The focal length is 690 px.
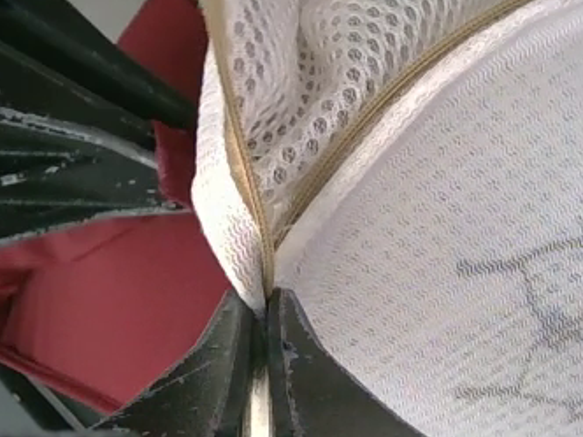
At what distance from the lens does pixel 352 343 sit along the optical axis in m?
0.161

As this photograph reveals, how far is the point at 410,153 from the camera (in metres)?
0.147

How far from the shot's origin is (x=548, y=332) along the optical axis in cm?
17.0

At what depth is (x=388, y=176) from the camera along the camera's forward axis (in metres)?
0.147

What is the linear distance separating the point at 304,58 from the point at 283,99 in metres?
0.013

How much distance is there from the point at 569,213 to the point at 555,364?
3.9 cm

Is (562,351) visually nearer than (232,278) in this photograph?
No

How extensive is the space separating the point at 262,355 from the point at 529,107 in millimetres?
85

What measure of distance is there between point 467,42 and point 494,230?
45 millimetres

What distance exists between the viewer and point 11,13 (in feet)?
0.438

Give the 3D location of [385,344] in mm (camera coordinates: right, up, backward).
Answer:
(22, -30, -163)

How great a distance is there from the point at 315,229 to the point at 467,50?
0.159 ft

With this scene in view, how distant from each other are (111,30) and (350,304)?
19.4 cm

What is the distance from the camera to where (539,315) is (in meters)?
0.169

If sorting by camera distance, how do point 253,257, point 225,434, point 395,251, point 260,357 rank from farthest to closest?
point 395,251 > point 253,257 > point 260,357 > point 225,434

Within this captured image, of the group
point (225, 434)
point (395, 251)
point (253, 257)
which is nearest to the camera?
point (225, 434)

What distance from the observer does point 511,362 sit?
171 millimetres

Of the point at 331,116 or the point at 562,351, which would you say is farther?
the point at 562,351

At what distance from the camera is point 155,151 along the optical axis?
15.1 centimetres

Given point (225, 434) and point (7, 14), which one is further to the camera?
point (7, 14)

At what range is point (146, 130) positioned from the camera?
151mm

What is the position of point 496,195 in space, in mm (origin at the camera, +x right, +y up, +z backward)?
(47, 5, -158)

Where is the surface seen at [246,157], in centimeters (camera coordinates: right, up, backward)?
(-0.9, 1.2, -13.1)
